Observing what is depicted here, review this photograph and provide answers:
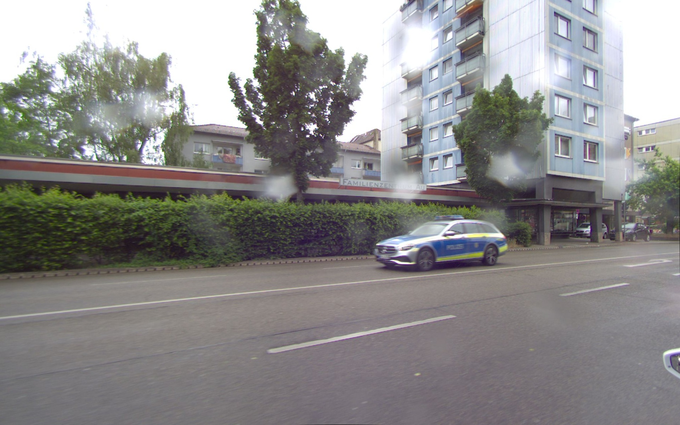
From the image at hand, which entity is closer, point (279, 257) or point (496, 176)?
point (279, 257)

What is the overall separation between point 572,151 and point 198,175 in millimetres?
25314

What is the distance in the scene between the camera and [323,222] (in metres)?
14.9

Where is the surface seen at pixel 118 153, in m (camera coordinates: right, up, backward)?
(-18.07, 4.77, -28.05)

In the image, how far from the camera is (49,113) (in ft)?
98.6

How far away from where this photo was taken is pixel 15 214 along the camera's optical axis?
989 cm

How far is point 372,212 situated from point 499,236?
575 centimetres

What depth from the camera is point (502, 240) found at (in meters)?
12.0

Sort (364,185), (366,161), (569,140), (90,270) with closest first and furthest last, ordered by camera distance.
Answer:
(90,270), (364,185), (569,140), (366,161)

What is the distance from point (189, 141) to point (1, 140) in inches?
686

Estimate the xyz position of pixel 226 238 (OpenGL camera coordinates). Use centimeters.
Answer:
(-434, -83, -1303)

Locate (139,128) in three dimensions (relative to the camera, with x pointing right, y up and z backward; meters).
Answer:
(-17.50, 7.16, -30.08)

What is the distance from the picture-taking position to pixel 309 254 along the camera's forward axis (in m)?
14.6

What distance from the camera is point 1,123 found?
2496 cm

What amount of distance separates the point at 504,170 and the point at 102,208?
2020cm

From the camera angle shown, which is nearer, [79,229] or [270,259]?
[79,229]

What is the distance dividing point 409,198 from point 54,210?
17.0 metres

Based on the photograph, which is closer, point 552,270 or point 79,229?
point 552,270

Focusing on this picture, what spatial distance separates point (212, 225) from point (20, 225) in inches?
208

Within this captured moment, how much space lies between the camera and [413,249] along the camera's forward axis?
10.5m

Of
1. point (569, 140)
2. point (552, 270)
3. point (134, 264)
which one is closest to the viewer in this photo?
point (552, 270)

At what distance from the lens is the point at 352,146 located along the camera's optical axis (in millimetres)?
55558

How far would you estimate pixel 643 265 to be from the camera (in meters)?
11.0
